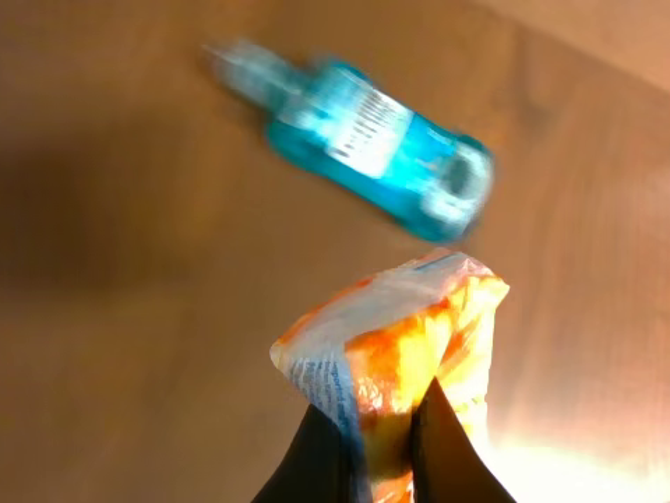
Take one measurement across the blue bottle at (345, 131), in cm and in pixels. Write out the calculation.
Physical span ≈ 6.5 cm
Edge pixels: (320, 175), (373, 85)
Apparent span = √((373 − 320)² + (175 − 85)²) = 104 px
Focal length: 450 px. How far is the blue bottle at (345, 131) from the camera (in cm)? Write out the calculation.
Distance = focal length × physical span / apparent span = 450 × 6.5 / 104 = 28.1 cm
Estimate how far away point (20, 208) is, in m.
0.24
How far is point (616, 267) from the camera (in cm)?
36.0
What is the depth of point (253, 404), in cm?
25.8
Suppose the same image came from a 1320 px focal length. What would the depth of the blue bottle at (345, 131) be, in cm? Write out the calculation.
Distance = focal length × physical span / apparent span = 1320 × 6.5 / 104 = 82.5 cm
